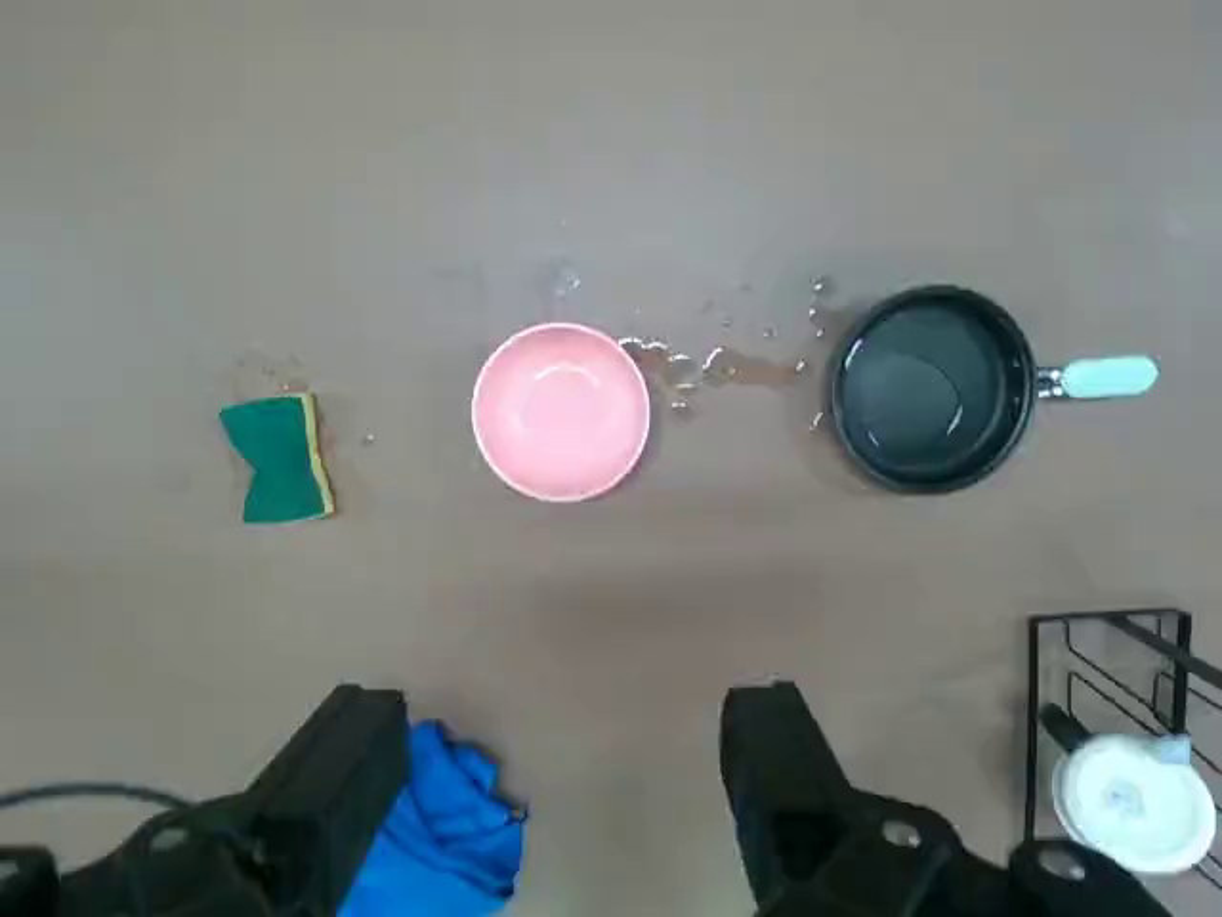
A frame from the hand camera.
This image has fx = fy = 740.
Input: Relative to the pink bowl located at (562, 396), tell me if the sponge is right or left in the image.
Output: Left.
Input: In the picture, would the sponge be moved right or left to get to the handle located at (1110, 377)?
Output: Right.
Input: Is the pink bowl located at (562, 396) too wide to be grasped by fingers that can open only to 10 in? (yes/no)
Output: No.
